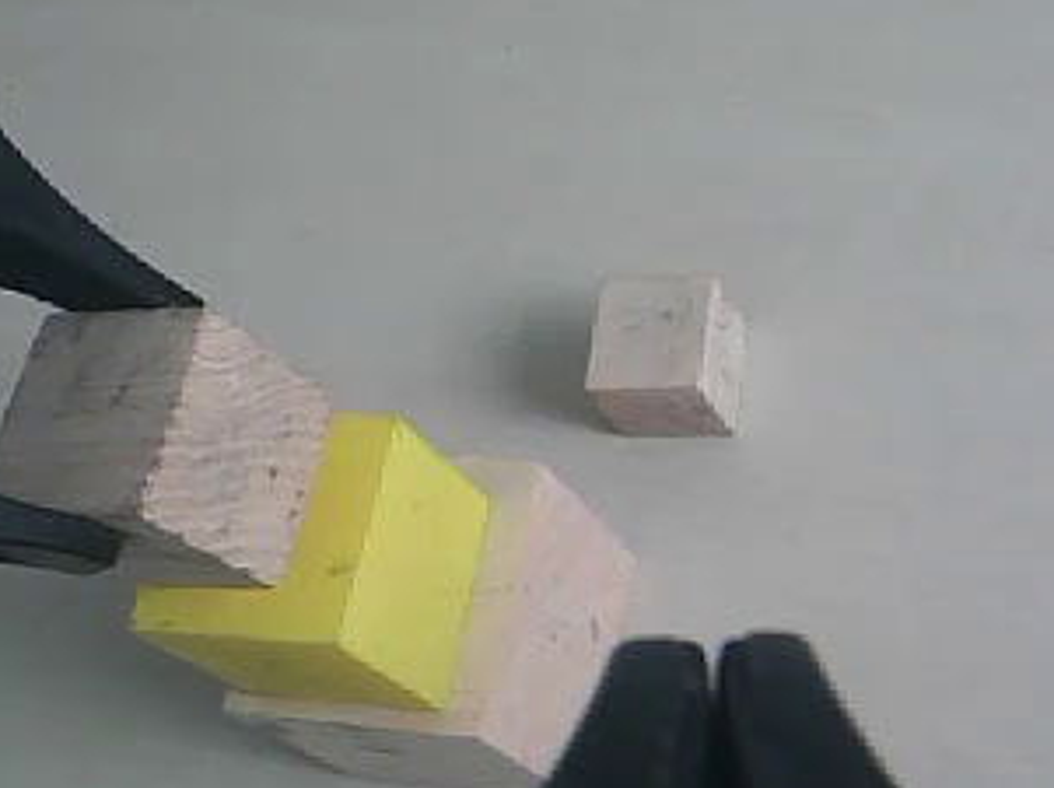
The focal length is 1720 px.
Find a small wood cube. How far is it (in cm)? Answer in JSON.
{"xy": [162, 425], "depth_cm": 37.3}
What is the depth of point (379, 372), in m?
0.62
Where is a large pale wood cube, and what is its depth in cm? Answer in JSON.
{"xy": [544, 625], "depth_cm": 48.7}
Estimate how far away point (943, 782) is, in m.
0.49
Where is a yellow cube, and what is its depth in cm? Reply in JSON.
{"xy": [365, 614], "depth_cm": 42.1}
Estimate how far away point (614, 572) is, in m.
0.53
